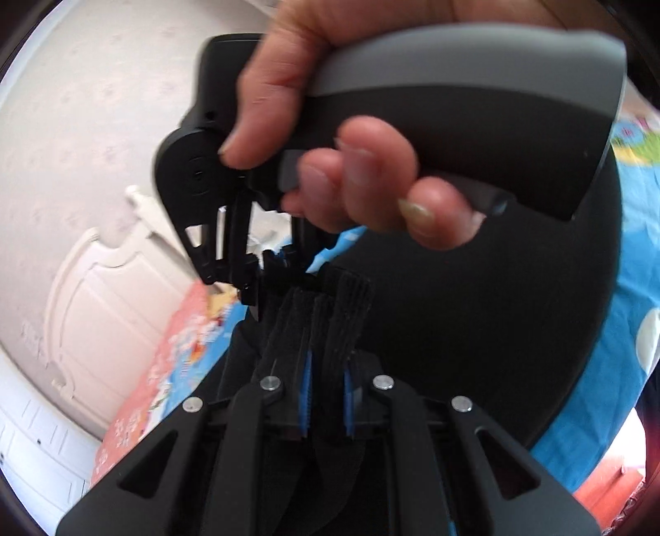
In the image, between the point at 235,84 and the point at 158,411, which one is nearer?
the point at 235,84

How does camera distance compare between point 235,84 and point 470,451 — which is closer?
point 470,451

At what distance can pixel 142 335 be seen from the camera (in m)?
0.916

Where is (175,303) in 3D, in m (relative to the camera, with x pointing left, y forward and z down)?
(0.645, 0.920, 0.132)

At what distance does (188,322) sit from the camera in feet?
2.305

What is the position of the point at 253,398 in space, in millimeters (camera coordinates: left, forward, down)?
(24, 72, 40)

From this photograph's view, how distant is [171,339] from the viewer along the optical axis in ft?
2.293

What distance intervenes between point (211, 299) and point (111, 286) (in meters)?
0.519

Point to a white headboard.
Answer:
[103,289]

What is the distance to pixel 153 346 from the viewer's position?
37.11 inches

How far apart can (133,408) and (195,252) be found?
45.01 inches

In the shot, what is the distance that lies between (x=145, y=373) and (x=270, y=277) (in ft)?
3.573

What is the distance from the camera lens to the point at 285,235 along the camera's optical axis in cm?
77.7

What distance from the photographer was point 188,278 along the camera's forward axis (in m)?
0.909

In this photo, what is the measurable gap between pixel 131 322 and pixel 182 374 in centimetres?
70.3

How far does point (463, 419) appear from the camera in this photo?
0.196 ft

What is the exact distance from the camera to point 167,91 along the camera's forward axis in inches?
26.39

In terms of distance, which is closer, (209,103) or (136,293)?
(209,103)
